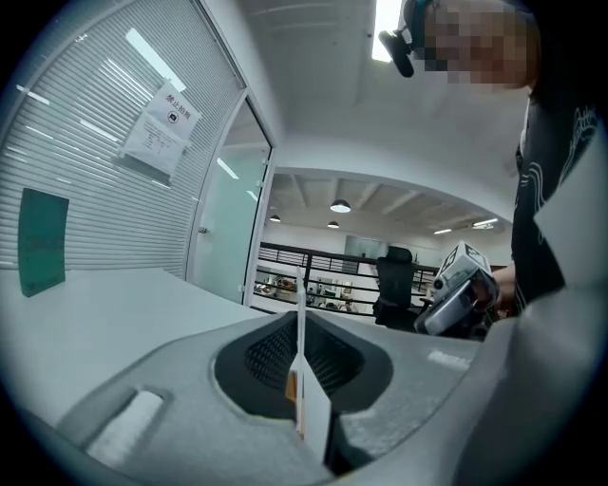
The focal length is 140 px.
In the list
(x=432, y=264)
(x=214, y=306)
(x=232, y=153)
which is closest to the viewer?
(x=214, y=306)

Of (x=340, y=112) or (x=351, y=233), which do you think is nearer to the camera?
(x=340, y=112)

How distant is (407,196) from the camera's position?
142.02 inches

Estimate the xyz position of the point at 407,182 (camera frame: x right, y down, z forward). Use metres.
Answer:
(1.506, -0.847, 1.713)

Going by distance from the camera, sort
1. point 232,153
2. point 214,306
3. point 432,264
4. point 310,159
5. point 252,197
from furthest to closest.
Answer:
point 432,264 → point 310,159 → point 252,197 → point 232,153 → point 214,306

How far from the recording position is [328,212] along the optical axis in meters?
4.502

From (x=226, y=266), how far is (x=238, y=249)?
10.03 inches

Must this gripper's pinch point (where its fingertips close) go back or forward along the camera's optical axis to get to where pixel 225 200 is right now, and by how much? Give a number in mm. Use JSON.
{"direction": "forward", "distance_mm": 1144}

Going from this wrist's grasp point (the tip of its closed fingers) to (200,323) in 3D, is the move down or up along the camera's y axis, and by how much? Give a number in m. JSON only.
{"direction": "down", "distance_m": 0.156}

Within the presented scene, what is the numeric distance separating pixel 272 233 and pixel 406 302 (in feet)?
13.517

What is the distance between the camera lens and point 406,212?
406.6cm

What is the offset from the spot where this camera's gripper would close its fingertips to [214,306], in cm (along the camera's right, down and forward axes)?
(-29.2, 15.6, 28.6)

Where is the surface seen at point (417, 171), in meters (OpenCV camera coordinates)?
(1.747, -1.067, 1.704)

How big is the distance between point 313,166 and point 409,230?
4.216 metres

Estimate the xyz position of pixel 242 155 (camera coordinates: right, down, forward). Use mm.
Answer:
(-638, -923, 1331)

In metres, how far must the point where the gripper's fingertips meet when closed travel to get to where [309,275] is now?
1.894

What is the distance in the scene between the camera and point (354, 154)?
1.856 m

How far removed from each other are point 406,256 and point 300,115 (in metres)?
2.744

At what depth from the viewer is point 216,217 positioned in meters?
1.178

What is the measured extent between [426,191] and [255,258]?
2.724m

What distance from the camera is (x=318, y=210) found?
14.885ft

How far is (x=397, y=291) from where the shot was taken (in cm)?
135.5

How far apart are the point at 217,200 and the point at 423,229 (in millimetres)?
5773

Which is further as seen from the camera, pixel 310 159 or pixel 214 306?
pixel 310 159

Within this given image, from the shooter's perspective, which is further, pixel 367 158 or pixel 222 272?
pixel 367 158

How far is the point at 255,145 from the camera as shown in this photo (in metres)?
1.499

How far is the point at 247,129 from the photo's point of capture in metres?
1.262
